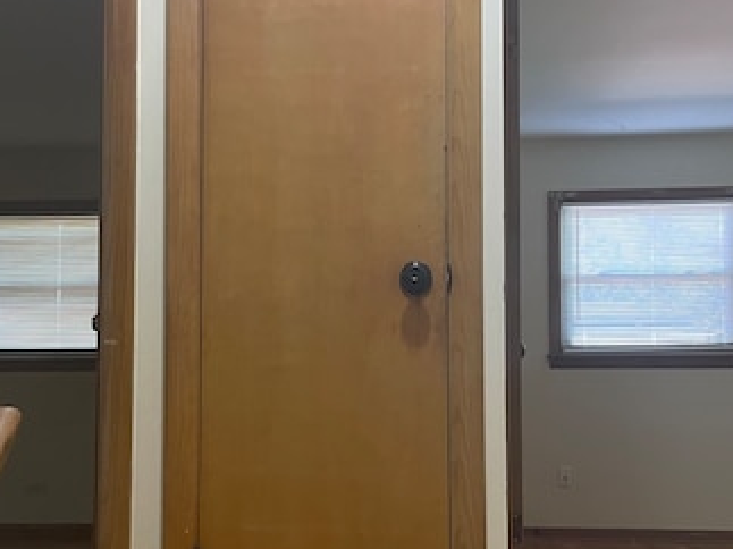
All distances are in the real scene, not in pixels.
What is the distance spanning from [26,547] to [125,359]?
11.8 feet

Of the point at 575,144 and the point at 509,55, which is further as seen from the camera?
the point at 575,144

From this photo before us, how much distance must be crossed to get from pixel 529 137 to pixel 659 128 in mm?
750

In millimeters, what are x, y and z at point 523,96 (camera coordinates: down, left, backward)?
(-953, -841, -5118)

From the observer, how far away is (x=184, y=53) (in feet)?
6.34

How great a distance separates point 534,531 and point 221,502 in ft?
12.4

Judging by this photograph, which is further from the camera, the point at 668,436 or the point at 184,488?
the point at 668,436

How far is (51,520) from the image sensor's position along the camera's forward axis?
5328 mm

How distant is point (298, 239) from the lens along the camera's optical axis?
6.16 ft

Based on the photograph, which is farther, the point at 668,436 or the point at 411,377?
the point at 668,436

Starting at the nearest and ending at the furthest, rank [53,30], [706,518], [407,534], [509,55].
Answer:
[407,534] → [509,55] → [53,30] → [706,518]

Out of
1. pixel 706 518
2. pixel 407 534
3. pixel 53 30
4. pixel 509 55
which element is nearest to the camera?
pixel 407 534

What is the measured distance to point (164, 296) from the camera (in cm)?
188

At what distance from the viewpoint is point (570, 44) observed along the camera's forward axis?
456cm

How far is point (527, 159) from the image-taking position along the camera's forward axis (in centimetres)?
567

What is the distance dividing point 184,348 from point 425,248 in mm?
527

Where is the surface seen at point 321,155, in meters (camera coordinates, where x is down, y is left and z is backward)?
(-0.24, 0.09, -1.89)

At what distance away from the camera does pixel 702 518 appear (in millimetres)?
5185

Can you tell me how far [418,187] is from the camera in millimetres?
1867

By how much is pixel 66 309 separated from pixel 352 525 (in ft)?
13.6

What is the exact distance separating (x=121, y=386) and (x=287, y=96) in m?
0.69

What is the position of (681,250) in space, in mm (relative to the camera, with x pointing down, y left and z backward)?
(-129, -1845, -5512)

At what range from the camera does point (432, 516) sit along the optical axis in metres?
1.77
